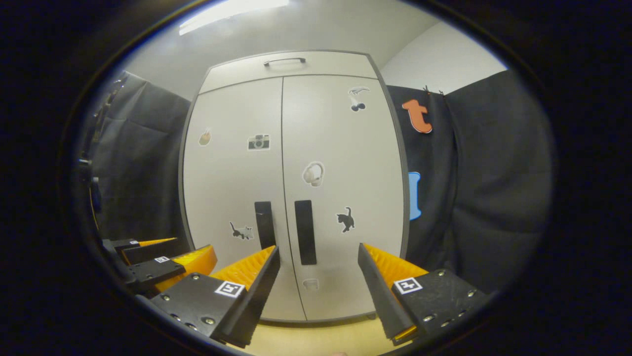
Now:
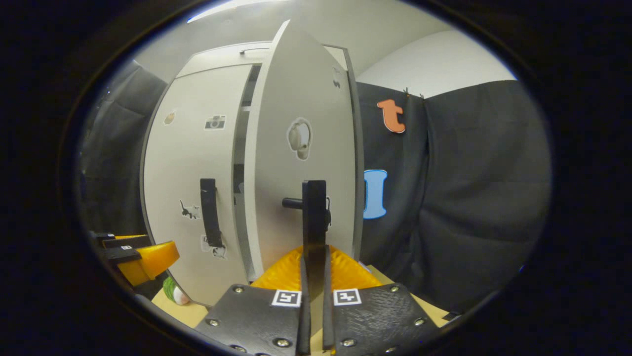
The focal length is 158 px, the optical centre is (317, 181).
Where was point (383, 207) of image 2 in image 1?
[418, 208]
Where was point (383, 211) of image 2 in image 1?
[418, 213]
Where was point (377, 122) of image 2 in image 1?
[405, 124]
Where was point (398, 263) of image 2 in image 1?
[433, 263]
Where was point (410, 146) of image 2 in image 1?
[439, 145]
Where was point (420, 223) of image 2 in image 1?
[452, 220]
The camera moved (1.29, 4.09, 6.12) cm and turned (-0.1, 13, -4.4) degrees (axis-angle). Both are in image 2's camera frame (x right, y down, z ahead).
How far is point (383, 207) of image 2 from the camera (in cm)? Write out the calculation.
In image 1: (418, 208)
Lens distortion: too large to triangulate
Depth ~ 69.5 cm
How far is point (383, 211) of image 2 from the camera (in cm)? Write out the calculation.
In image 1: (418, 213)
Lens distortion: too large to triangulate
Depth ~ 69.4 cm
